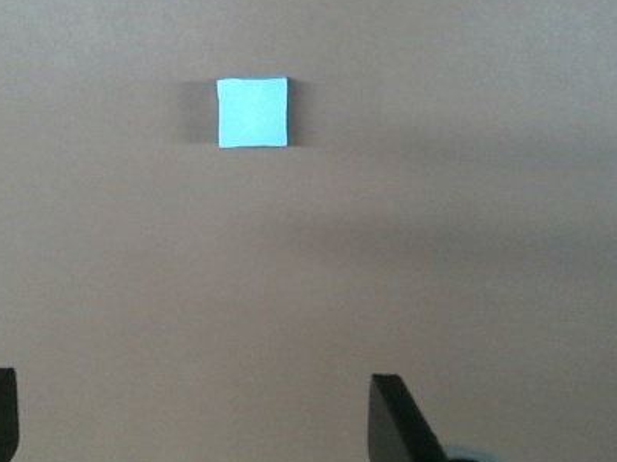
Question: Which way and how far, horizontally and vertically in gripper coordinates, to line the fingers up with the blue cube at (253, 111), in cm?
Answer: 2.9 to the right, 9.2 up

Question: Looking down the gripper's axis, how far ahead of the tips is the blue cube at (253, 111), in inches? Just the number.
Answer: 14.4

